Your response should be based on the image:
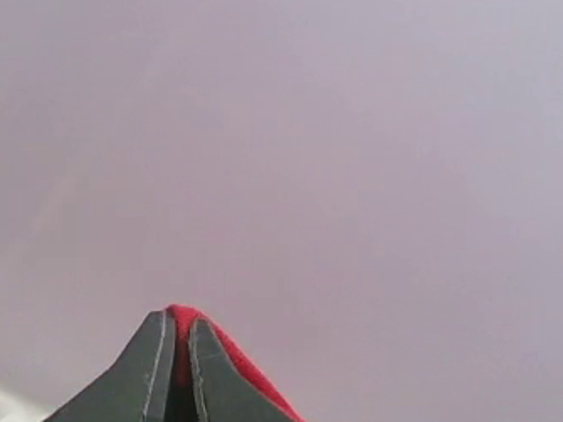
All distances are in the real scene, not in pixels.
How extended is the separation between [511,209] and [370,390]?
12.62 inches

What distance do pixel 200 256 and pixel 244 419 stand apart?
2.389ft

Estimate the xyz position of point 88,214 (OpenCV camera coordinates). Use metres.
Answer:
(-0.227, 0.004, 0.754)

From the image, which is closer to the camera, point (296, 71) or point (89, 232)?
point (296, 71)

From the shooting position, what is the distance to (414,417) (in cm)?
100.1

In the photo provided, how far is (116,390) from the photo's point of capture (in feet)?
0.306

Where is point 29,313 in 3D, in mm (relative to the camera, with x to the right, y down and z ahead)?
(-324, 131, 807)

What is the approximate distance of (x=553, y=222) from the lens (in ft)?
2.821

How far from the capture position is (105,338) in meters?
0.845

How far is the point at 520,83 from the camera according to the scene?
2.496 ft

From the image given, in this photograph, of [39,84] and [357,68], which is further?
[357,68]

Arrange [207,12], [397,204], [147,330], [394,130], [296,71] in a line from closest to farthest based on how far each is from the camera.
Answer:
[147,330] → [207,12] → [296,71] → [394,130] → [397,204]

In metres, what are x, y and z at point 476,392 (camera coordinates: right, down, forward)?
(0.280, 0.265, 0.993)

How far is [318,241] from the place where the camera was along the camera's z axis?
82.1 cm

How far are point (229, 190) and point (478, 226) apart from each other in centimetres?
31.1

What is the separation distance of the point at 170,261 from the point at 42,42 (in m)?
0.297

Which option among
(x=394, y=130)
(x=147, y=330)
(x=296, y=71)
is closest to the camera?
(x=147, y=330)

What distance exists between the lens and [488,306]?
0.912 meters

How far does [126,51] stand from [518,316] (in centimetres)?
61.9

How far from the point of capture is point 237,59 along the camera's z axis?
2.285ft

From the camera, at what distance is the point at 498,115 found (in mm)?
775

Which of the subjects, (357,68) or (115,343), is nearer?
(357,68)
